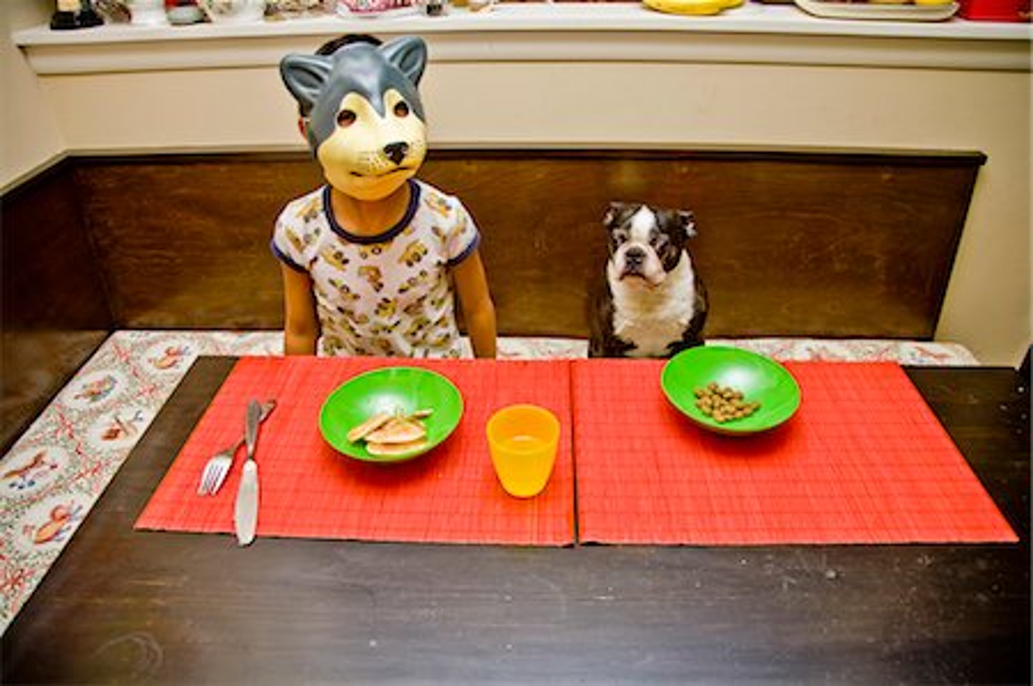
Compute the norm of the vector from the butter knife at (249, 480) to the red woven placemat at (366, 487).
~0.14 meters
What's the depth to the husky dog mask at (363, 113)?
~1.45 meters
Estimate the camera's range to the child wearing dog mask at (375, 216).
~1.62 meters
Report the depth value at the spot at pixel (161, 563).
~1.24 meters
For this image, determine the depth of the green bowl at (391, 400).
~1.44 meters
